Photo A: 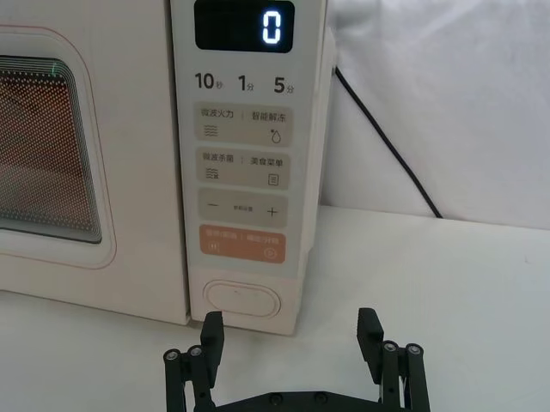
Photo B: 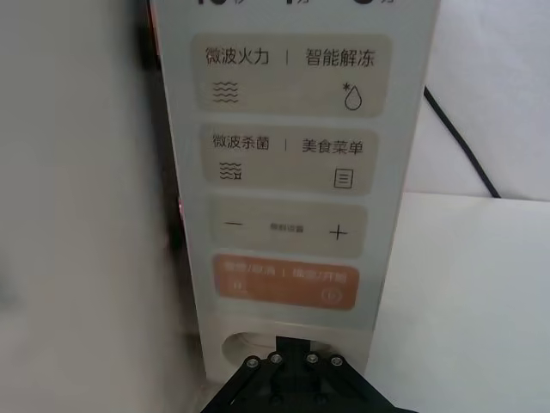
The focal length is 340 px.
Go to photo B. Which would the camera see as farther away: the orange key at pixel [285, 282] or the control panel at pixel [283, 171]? orange key
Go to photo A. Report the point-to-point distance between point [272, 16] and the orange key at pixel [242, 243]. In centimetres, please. 13.2
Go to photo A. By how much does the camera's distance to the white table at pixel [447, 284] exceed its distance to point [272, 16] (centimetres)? 17.2
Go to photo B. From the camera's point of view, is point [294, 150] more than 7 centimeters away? yep
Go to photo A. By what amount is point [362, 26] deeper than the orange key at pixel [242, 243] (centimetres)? 17.9
